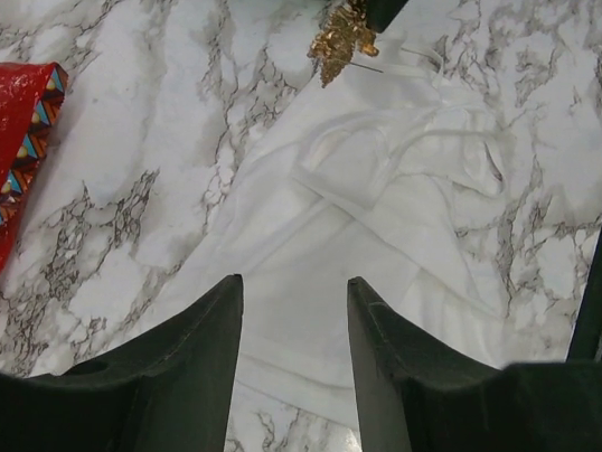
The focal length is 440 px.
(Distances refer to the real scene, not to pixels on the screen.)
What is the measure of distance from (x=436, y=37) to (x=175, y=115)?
0.873ft

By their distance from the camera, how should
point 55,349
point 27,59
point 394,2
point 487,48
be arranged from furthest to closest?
point 487,48 > point 27,59 > point 55,349 > point 394,2

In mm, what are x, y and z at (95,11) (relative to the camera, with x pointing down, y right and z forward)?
(-191, -183, 393)

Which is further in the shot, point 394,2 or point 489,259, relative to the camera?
point 489,259

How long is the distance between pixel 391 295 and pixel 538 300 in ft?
0.444

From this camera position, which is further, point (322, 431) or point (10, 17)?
point (10, 17)

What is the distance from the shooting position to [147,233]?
0.347m

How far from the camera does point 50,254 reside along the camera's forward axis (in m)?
0.334

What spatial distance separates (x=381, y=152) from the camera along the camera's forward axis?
344 millimetres

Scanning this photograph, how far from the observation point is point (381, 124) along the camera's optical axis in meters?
0.367

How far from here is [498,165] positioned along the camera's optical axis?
403 mm

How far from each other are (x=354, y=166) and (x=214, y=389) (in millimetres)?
260

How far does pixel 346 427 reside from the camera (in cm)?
32.6

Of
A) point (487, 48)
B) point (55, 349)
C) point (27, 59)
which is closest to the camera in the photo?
point (55, 349)

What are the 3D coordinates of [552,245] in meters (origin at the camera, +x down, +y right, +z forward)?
(0.018, 0.227, 0.388)

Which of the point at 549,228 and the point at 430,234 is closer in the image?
the point at 430,234

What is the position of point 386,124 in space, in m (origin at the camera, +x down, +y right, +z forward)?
(-0.085, 0.072, 0.369)

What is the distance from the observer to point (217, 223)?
351 millimetres

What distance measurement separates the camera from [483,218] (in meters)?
0.386

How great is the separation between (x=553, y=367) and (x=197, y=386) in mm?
72

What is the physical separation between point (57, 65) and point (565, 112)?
1.500 ft

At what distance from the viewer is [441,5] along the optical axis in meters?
0.444

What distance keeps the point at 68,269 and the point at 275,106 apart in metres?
0.214
